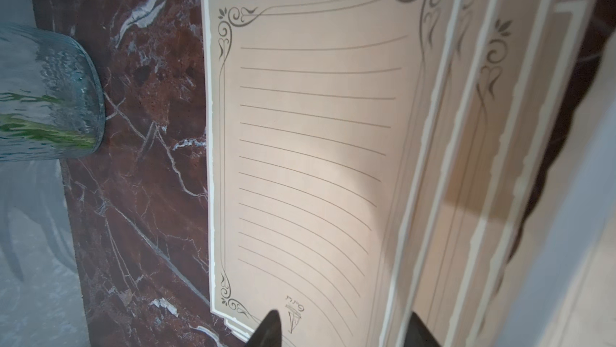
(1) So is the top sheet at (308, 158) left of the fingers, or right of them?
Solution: Left
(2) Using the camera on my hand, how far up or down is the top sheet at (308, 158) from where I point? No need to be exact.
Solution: 1 in up
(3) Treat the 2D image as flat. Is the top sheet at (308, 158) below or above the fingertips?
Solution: Above
